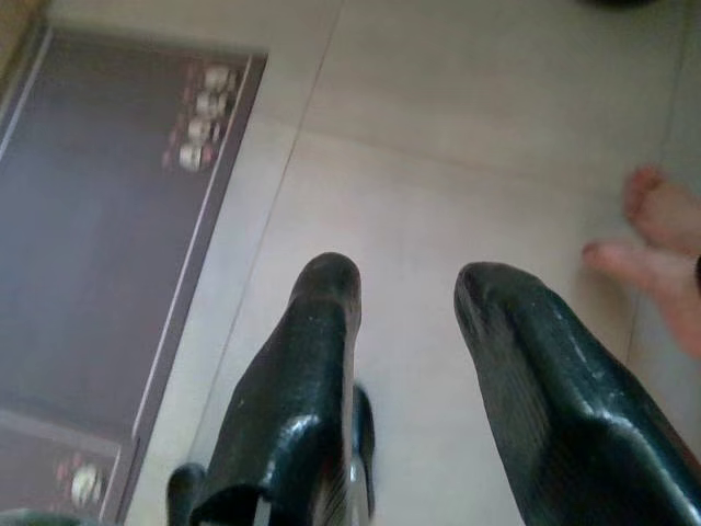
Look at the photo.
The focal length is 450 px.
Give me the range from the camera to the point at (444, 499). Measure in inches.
Close to 23in.
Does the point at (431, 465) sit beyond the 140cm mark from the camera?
Nope.
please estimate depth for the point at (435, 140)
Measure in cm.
Depth: 71cm.
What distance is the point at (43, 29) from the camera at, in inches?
Around 34in.
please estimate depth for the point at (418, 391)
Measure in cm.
It's 62cm away.
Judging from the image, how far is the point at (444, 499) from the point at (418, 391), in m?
My estimate is 0.14m.
